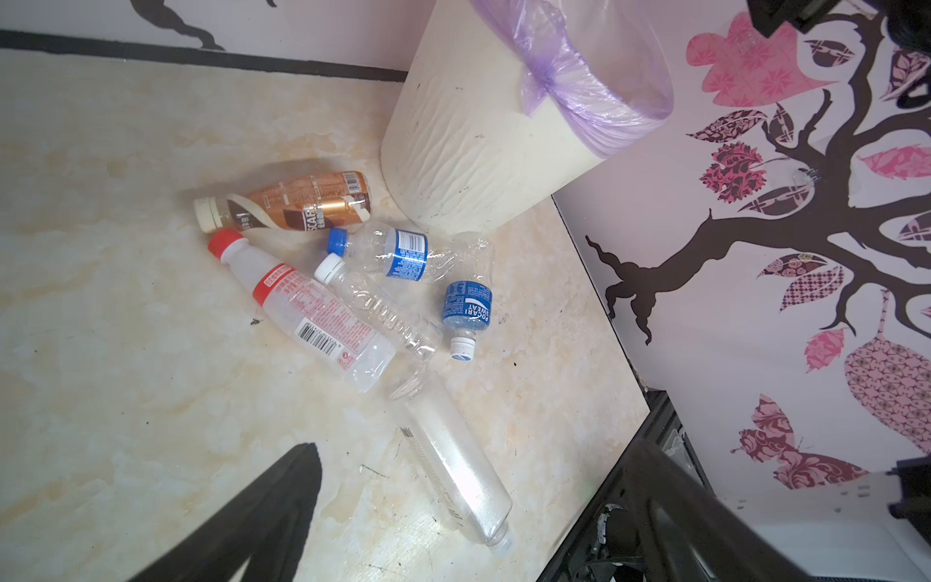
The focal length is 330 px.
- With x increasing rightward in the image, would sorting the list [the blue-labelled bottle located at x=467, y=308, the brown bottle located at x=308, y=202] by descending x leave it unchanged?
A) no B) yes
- B
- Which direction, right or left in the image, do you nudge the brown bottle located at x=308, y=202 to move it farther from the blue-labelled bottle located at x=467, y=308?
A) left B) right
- A
